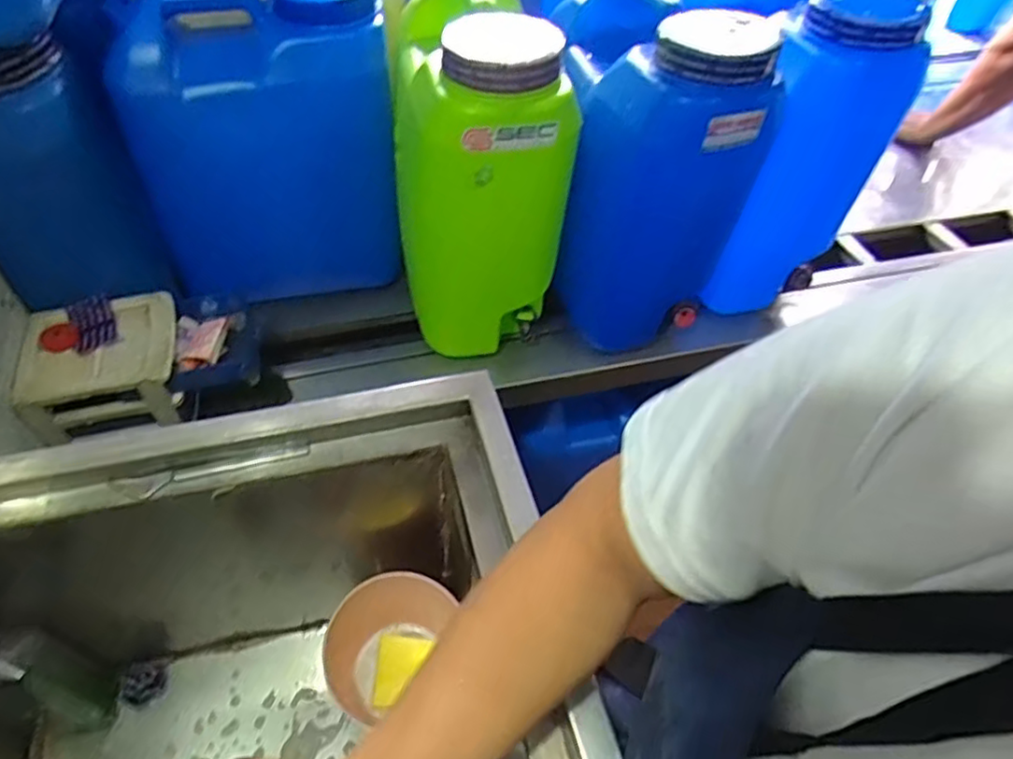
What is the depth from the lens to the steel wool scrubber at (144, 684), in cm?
77.2
